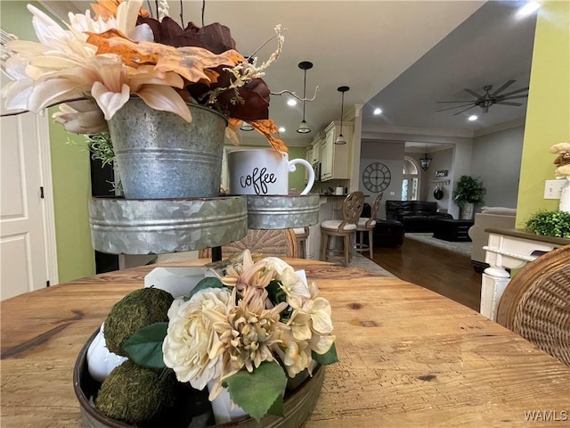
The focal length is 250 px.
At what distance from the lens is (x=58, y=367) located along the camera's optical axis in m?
0.42

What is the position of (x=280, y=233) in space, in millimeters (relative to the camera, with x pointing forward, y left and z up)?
(1403, 28, -108)

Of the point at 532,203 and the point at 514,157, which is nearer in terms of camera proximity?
the point at 532,203

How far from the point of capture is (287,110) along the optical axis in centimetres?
440

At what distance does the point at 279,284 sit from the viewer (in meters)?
0.28

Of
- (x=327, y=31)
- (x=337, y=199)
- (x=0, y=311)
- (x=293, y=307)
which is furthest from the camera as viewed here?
(x=337, y=199)

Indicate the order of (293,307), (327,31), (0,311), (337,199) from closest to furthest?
(293,307) < (0,311) < (327,31) < (337,199)

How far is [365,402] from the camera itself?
354 mm

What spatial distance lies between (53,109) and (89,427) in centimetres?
224

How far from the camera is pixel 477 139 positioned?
672 centimetres

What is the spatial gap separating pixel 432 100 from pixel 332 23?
317 centimetres

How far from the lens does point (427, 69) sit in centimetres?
329

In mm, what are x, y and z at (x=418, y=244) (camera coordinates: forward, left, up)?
(4965, -2657, -613)

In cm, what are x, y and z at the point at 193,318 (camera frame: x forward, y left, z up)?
(24, 9, -10)

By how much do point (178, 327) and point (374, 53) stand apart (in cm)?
302

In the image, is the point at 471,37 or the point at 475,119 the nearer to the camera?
the point at 471,37

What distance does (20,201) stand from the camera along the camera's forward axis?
1694 mm

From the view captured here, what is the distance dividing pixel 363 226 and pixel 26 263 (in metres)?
3.64

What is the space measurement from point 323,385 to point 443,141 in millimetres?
7958

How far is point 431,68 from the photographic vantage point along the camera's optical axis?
3.24 meters

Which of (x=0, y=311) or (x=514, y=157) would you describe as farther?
(x=514, y=157)

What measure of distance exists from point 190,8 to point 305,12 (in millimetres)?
896

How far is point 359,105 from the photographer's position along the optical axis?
3939mm
